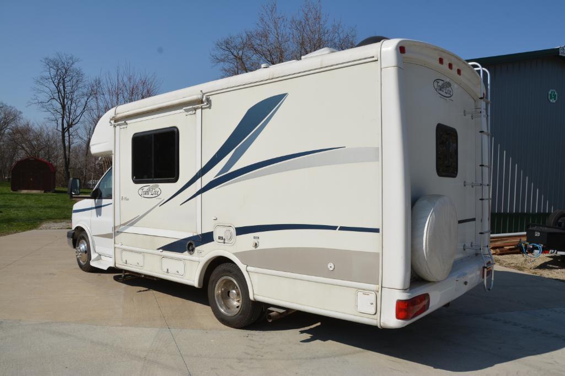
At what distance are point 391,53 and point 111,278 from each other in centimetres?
605

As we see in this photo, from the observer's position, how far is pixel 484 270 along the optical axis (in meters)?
4.86

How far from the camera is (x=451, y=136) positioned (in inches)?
187

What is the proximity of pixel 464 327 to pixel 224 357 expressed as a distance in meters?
2.84

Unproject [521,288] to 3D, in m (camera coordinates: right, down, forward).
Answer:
(3.81, 1.60, 7.22)

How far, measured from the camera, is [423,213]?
3826mm

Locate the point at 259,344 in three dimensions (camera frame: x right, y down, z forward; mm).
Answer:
(-239, 1620, 4672)

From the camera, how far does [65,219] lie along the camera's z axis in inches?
744

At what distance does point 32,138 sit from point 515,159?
191ft

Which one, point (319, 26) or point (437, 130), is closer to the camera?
point (437, 130)

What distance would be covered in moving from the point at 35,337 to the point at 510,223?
10.1 m

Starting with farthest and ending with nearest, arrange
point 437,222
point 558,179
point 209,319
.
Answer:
point 558,179
point 209,319
point 437,222

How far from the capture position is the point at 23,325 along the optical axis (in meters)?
5.21

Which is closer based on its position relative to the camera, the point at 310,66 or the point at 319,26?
the point at 310,66

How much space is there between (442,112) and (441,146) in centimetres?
35

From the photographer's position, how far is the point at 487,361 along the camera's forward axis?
4.31 m

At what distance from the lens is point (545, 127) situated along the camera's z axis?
11.4 metres

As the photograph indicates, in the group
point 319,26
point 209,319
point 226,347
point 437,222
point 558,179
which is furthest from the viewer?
point 319,26

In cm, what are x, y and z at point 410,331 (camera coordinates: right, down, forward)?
(145, 163, 512)

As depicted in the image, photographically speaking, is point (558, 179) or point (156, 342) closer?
point (156, 342)

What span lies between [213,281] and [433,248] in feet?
8.33

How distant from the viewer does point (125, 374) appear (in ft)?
13.0

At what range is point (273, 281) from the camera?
14.7 ft
